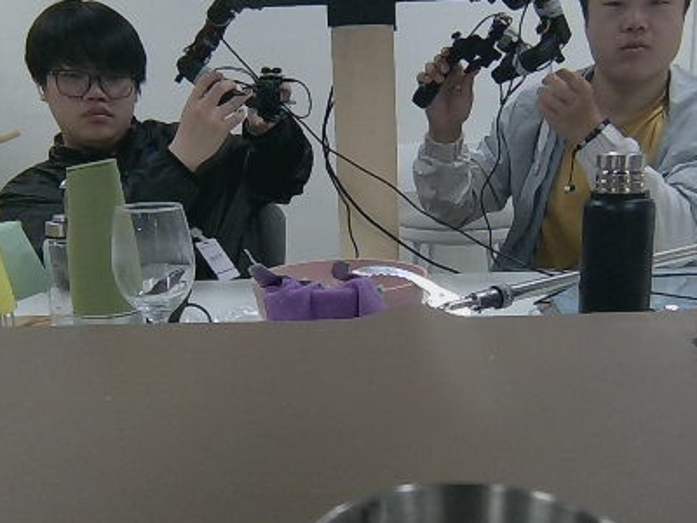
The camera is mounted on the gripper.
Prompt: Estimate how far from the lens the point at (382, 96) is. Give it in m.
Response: roughly 1.231 metres

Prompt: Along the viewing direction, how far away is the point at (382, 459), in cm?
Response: roughly 40.8 centimetres

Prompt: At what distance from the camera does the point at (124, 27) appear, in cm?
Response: roughly 147.6 centimetres

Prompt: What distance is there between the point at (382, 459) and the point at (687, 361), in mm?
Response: roughly 249 millimetres

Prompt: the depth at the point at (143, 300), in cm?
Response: roughly 76.7 centimetres

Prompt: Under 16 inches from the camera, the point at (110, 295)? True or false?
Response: false

